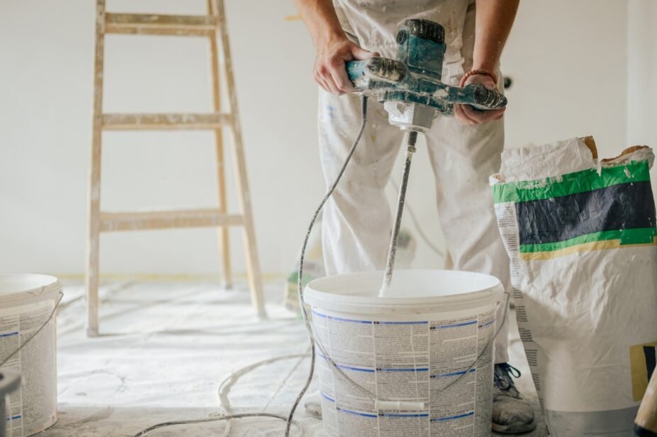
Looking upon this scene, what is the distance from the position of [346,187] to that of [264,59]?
1.70m

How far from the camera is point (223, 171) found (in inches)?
102

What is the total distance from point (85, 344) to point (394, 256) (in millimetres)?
1169

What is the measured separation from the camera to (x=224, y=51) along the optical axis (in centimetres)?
213

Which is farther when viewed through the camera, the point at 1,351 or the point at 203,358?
the point at 203,358

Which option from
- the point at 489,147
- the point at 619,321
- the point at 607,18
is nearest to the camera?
the point at 619,321

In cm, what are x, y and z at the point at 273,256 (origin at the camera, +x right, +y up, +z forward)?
(-25, -17, 293)

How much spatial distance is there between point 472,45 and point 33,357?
3.33 feet

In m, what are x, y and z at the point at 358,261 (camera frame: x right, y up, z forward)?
(0.06, -0.09, 1.35)

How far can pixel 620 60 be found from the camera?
8.44ft

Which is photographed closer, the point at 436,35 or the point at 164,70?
the point at 436,35

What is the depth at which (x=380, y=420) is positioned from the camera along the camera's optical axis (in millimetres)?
998

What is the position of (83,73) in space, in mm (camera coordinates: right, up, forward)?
(-1117, 663, 2960)

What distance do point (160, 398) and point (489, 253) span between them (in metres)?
0.75

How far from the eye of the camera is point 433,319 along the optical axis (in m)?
0.95

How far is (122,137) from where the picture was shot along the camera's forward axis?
9.70ft

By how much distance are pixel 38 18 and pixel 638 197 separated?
2.81 m

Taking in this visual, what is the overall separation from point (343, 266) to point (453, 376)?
0.43 meters

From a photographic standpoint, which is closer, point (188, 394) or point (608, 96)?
point (188, 394)

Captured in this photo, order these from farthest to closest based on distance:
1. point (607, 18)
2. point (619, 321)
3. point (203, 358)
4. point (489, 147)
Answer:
point (607, 18)
point (203, 358)
point (489, 147)
point (619, 321)

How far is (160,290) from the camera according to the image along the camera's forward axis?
2.73m

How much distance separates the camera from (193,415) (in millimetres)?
1246

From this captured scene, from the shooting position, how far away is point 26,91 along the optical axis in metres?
2.97
